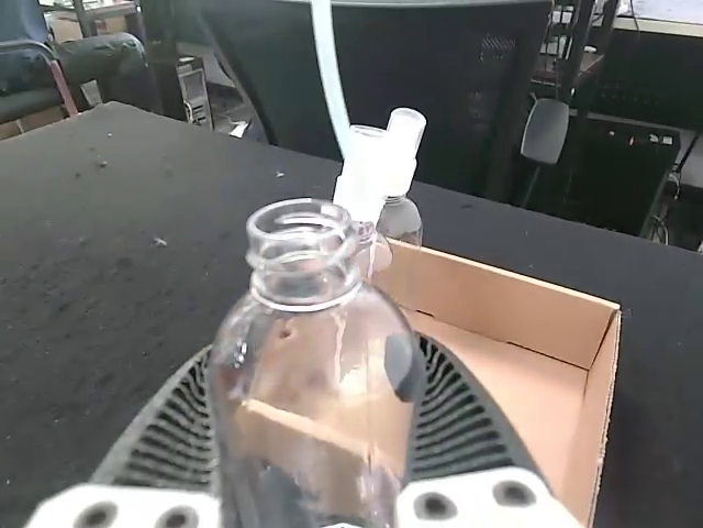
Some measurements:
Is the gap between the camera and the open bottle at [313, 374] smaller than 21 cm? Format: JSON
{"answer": true}

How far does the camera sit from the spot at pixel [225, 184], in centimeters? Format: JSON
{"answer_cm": 55.7}

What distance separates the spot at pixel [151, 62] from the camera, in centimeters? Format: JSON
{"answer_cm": 200.2}

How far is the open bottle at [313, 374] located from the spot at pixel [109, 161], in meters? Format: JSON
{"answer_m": 0.586}

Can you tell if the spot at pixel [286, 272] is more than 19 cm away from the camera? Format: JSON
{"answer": false}

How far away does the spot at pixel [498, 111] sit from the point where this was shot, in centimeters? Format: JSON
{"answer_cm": 64.2}

